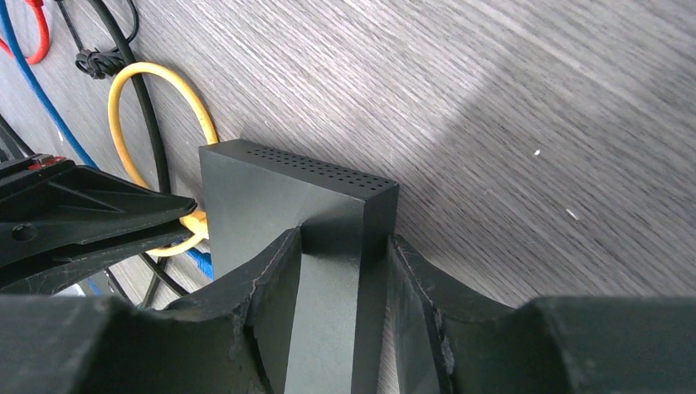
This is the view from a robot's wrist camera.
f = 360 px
Ranking the point at x=584, y=231 and the point at x=674, y=40 by distance from the camera, which comes out farther?

the point at x=584, y=231

Does the point at x=327, y=264 lie farther from the camera than the point at x=52, y=71?

no

Need the closer of the point at x=490, y=96 and the point at x=269, y=313 to the camera.

the point at x=269, y=313

Say whether the point at x=57, y=53 is located less than 5.1 inches from the camera that shot this.

no

